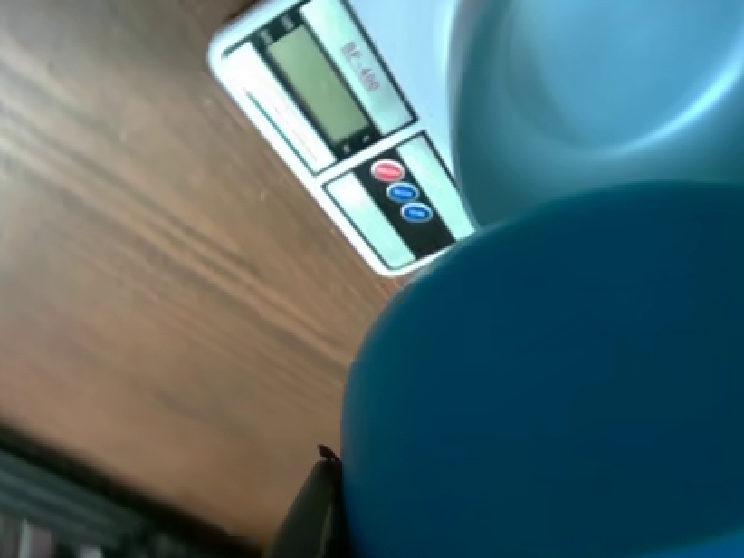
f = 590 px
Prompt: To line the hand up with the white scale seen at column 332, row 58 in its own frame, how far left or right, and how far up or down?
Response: left by 18 millimetres; up by 49 millimetres

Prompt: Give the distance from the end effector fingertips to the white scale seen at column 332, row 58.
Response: 191 millimetres

